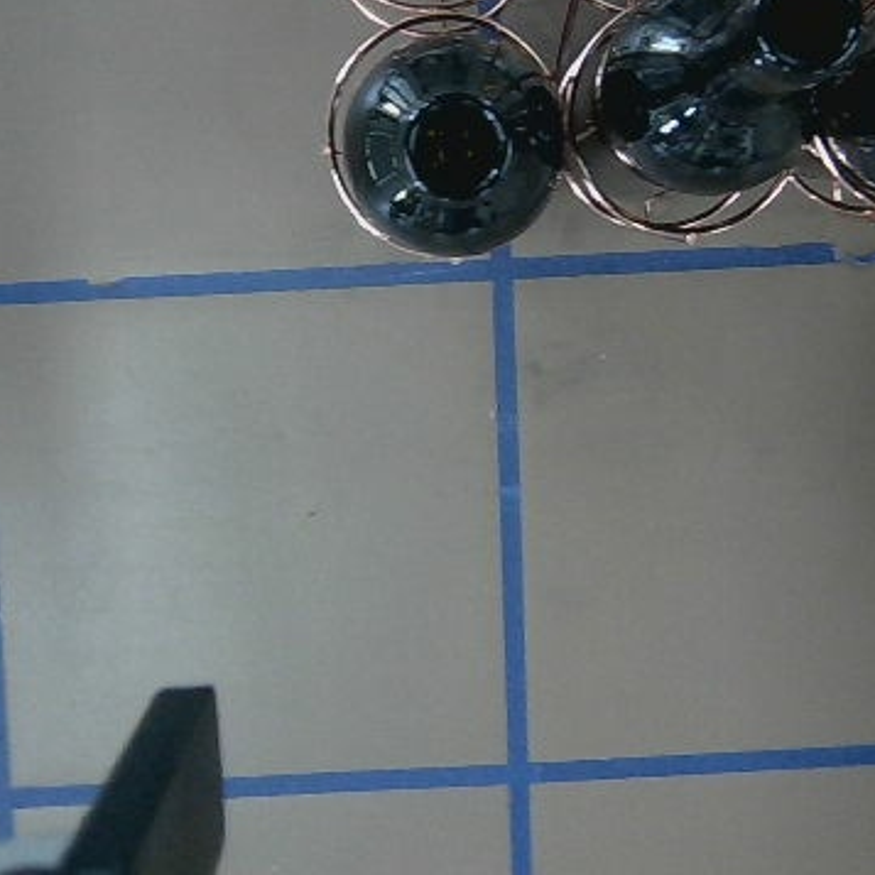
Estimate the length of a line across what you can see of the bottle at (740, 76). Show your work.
Actual size ≈ 6.6 cm
Edges: (629, 14), (804, 112)
Size in pixels = √((804 − 629)² + (112 − 14)²) = 201 px
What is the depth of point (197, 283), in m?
0.52
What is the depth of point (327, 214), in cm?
51.8
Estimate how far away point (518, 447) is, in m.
0.53
